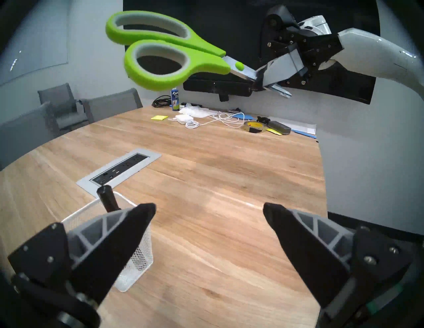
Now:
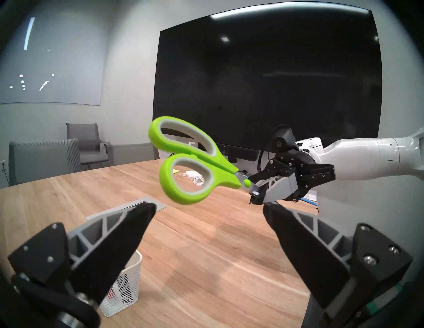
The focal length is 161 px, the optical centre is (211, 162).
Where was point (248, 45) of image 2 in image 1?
out of view
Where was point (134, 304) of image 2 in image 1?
[150, 268]
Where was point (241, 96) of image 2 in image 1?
[229, 20]
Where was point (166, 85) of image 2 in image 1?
hidden
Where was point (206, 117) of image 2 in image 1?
hidden
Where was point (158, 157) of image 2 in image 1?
[141, 105]
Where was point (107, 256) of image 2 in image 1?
on the gripper
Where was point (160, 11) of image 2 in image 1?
out of view
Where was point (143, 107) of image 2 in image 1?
[114, 52]
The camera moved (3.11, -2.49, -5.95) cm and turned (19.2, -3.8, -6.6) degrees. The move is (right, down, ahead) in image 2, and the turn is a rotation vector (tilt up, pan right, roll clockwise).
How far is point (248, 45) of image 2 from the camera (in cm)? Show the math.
Match in image 1: out of view, so can't triangulate
Depth ≈ 96.7 cm
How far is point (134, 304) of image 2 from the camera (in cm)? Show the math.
Match in image 1: (150, 268)
Lens distortion: too large to triangulate
Depth ≈ 23.8 cm
